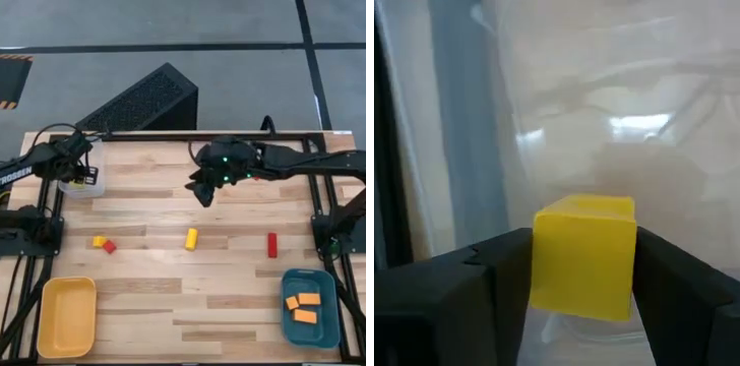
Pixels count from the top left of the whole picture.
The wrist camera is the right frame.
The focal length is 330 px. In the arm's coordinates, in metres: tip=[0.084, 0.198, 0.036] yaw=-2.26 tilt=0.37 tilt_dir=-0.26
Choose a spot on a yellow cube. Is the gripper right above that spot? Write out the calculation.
Yellow cube: pixel (585, 249)
Spot straight below the gripper: (579, 243)
Error right in the image ~ 0.003 m
Error up in the image ~ 0.001 m
Image right, in the arm's axes = (cos(yaw), sin(yaw)) = (cos(-2.26), sin(-2.26)) = (-0.636, -0.772)
Image up, in the arm's axes = (-sin(yaw), cos(yaw)) = (0.772, -0.636)
Move = error right * image right + error up * image up = 0.003 * (-0.636, -0.772) + 0.001 * (0.772, -0.636) = (-0.001, -0.003) m
New position = tip + move = (0.084, 0.198) + (-0.001, -0.003) = (0.083, 0.195) m
Distance to move = sqrt((-0.001)**2 + (-0.003)**2) = 0.003 m
Lined up (within 0.02 m)? 0.003 < 0.02, so yes
